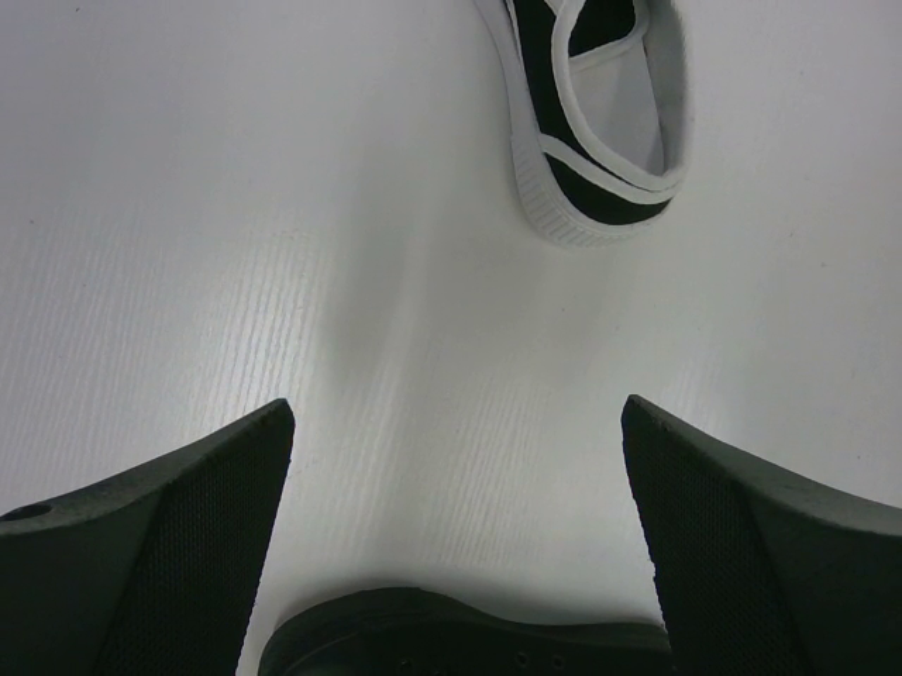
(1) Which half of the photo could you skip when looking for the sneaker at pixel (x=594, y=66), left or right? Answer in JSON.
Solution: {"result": "left"}
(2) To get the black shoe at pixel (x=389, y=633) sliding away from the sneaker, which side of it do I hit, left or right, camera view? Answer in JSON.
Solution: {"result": "right"}
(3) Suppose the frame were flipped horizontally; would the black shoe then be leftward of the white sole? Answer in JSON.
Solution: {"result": "no"}
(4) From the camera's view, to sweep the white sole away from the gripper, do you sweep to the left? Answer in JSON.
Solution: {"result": "no"}
